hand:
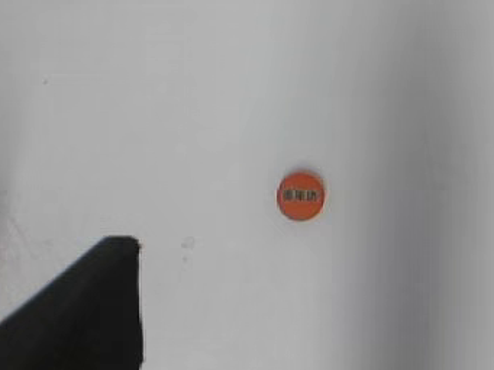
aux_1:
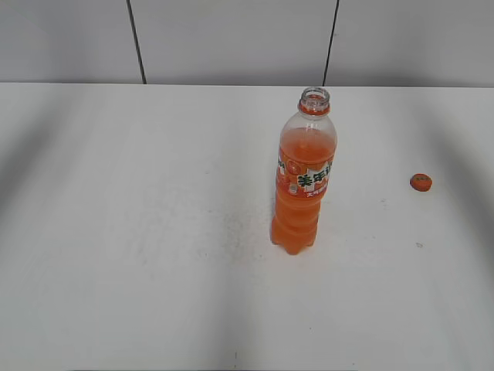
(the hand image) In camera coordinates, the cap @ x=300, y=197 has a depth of 433 millimeters.
